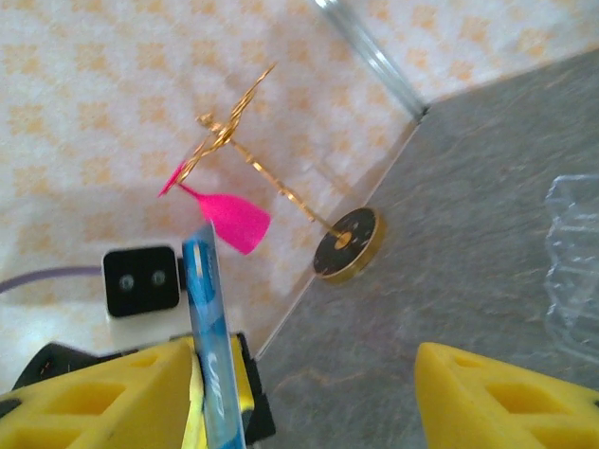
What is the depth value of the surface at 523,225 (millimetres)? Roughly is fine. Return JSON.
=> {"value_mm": 407}
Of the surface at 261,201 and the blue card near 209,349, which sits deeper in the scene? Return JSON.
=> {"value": "surface at 261,201"}
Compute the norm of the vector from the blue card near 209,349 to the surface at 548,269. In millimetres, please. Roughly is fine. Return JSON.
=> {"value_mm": 350}
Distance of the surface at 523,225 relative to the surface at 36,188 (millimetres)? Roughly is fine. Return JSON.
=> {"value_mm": 698}
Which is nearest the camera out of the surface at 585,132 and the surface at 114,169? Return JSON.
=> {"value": "surface at 585,132"}
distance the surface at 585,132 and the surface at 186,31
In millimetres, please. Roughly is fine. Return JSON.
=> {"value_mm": 634}
